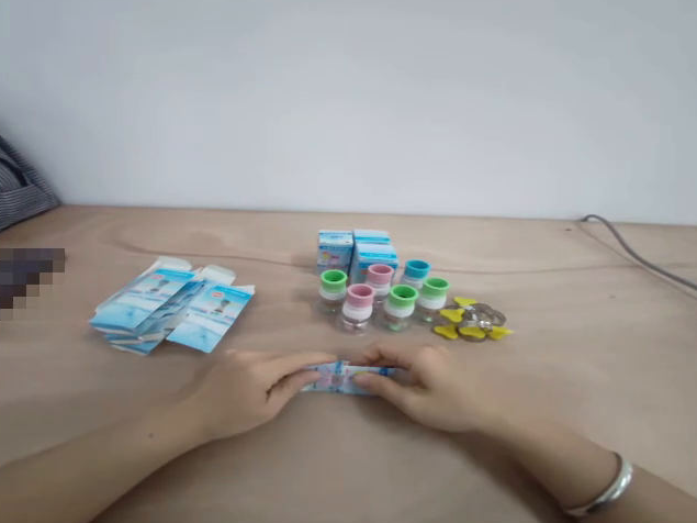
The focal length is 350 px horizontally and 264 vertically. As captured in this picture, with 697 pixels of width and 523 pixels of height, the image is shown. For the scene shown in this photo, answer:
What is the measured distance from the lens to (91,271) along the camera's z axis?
1.511ft

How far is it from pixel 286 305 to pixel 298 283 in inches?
2.15

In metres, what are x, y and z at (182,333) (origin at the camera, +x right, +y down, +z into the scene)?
(-0.160, 0.091, 0.325)

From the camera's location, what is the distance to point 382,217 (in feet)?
2.279

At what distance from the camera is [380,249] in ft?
1.396

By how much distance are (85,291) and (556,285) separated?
63.9 cm

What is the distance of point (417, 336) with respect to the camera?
38.2 centimetres

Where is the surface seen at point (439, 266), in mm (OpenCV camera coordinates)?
(131, 9, 535)

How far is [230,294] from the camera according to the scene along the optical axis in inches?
15.47

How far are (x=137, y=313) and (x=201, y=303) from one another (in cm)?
6.9

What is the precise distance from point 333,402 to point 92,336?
269 mm

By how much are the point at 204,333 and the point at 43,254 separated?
0.297 meters

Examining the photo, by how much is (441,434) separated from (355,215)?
482 millimetres

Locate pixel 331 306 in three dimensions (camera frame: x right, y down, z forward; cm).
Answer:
(-2.1, 6.6, 39.7)

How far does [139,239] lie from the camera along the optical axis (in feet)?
1.692

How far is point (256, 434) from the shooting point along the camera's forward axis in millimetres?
280

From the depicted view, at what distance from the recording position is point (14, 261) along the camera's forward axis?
1.318 feet

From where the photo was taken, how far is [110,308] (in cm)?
31.2
